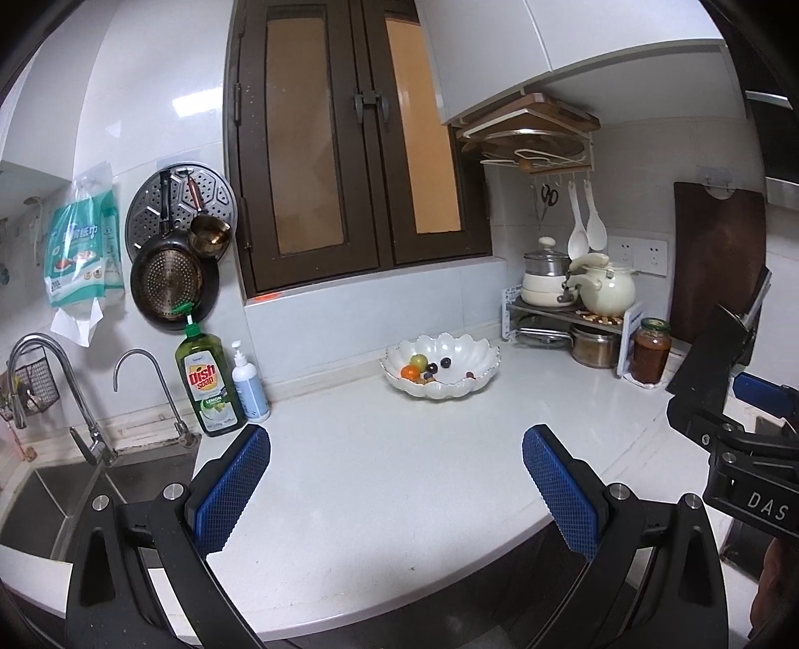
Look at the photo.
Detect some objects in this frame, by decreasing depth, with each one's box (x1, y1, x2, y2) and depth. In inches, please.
white scalloped bowl: [381, 333, 500, 400]; 30.7 in
white electric pot: [521, 237, 577, 308]; 29.8 in
orange tomato: [400, 364, 420, 382]; 28.8 in
white spoon: [567, 180, 590, 260]; 27.9 in
stainless steel saucepan: [516, 324, 621, 369]; 26.4 in
white spoon: [584, 179, 607, 251]; 25.5 in
white electric pot: [566, 253, 635, 317]; 24.2 in
white pump bottle: [232, 341, 271, 423]; 24.0 in
green dish soap bottle: [175, 304, 246, 437]; 21.6 in
glass jar: [630, 318, 672, 384]; 20.6 in
black frying pan: [130, 170, 219, 330]; 20.4 in

